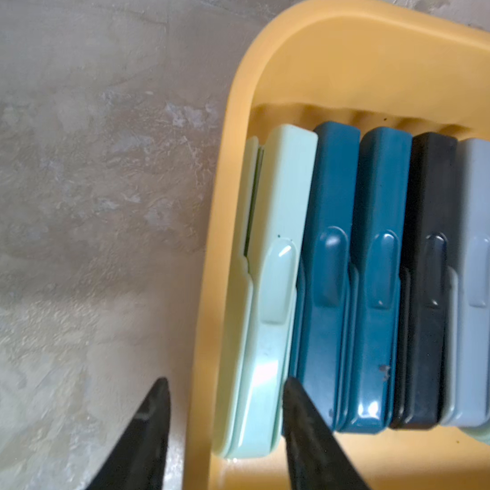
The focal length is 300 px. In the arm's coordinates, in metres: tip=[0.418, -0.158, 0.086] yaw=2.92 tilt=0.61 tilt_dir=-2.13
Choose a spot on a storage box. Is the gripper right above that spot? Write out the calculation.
Storage box: pixel (394, 28)
Spot straight below the gripper: (215, 357)
Offset right in the picture ≈ 0.057 m
Offset up in the picture ≈ 0.116 m
Picture right, in the arm's axes = (cos(yaw), sin(yaw)) = (cos(2.92), sin(2.92)) = (-0.976, 0.220)
Picture up, in the arm's axes = (-sin(yaw), cos(yaw)) = (-0.220, -0.976)
Move = offset right × picture right + offset up × picture up = 0.057 × (-0.976, 0.220) + 0.116 × (-0.220, -0.976) = (-0.081, -0.101) m
Goal = tip + move = (0.418, -0.158) + (-0.081, -0.101) = (0.337, -0.259) m
Distance to move = √((-0.081)² + (-0.101)²) = 0.129 m
Lined up (within 0.02 m)? 0.129 ≥ 0.02, so no
